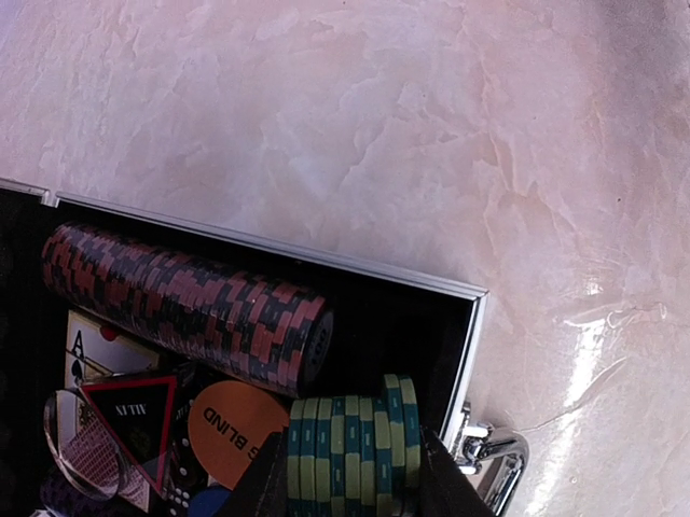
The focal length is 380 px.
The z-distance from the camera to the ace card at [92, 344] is 0.15 metres.
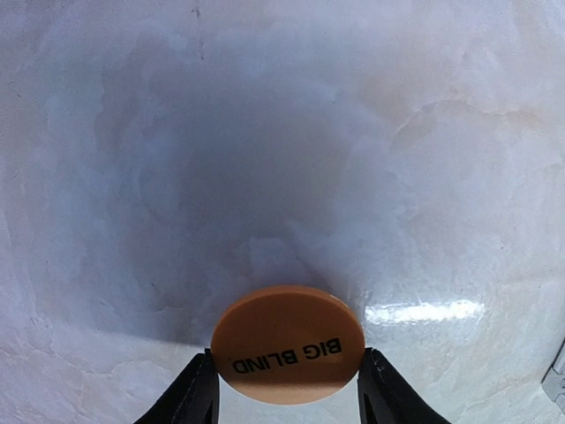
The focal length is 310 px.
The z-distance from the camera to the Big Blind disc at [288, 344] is 0.09 metres.
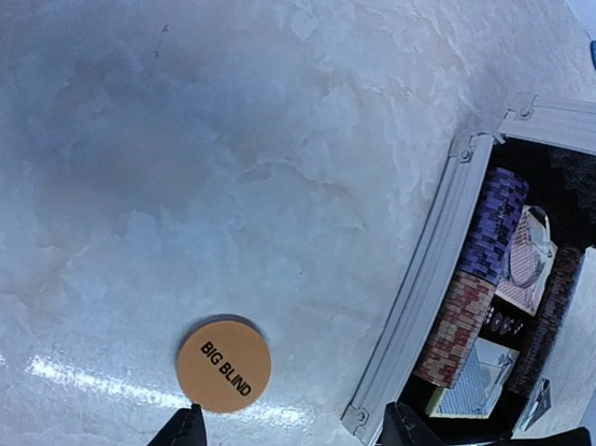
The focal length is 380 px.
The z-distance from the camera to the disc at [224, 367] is 0.18 metres.
